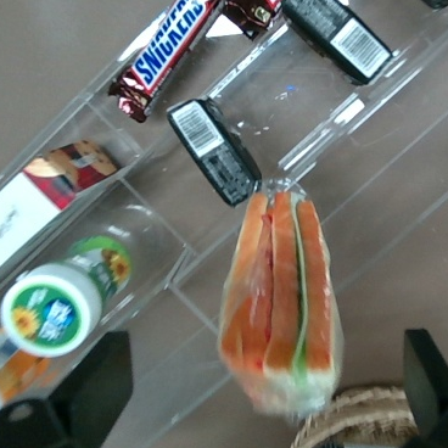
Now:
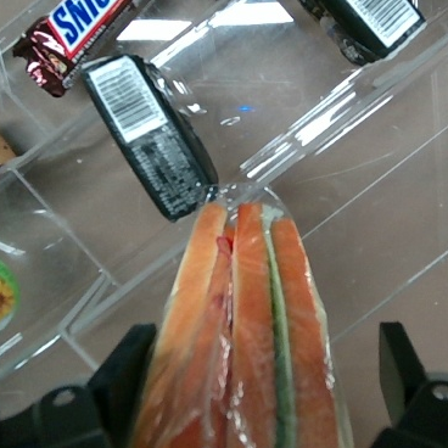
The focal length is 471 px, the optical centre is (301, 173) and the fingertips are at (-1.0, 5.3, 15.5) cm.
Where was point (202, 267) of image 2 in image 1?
[253, 234]
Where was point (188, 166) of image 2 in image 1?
[240, 169]
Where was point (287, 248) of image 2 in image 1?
[307, 220]
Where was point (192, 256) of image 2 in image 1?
[247, 228]
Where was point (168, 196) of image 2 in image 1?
[228, 190]
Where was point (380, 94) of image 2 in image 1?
[376, 100]
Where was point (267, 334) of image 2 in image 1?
[293, 269]
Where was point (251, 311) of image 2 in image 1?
[283, 257]
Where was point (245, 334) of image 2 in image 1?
[280, 269]
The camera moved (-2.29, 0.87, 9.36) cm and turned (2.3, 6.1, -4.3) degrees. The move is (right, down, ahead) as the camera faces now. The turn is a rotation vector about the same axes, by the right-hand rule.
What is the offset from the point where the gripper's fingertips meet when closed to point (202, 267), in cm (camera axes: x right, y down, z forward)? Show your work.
Same point in image 1: (253, 234)
Lens distortion: small
With the camera's turn undone = (253, 234) rotated by (-2.3, -6.1, 4.3) degrees = (196, 249)
Parallax in y = 249 − 267 = -18 px
Pixels from centre = 249 − 173 = 76 px
Depth = (focal length × move down − pixels from centre × move ahead) ÷ parallax = (471 × 0.87 − 76 × 9.36) ÷ (-18) = (409.77 − 711.36) ÷ (-18) = -301.59 ÷ (-18) = 16.8 cm
Right of the camera = (x − centre x) × depth ÷ focal length = (202 − 301) × 16.8 ÷ 471 = -3.5 cm
Down from the camera = (y − centre y) × depth ÷ focal length = (267 − 173) × 16.8 ÷ 471 = 3.4 cm
Offset = (right, down, depth) − fingertips = (-3.5, 3.4, 16.8) − (-1.0, 5.3, 15.5) = (-2.5, -1.9, 1.3) cm
Would closing now pinch that exact spot? no
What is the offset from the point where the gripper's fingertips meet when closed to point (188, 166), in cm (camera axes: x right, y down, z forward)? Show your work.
Same point in image 1: (240, 169)
Lens distortion: small, but the parallax is too slight for a reliable depth
Depth ≈ 19.9 cm
Right of the camera = (x − centre x) × depth ÷ focal length = (188 − 301) × 19.9 ÷ 471 = -4.8 cm
Down from the camera = (y − centre y) × depth ÷ focal length = (166 − 173) × 19.9 ÷ 471 = -0.3 cm
Offset = (right, down, depth) − fingertips = (-4.8, -0.3, 19.9) − (-1.0, 5.3, 15.5) = (-3.8, -5.6, 4.4) cm
Would closing now pinch that exact spot? no
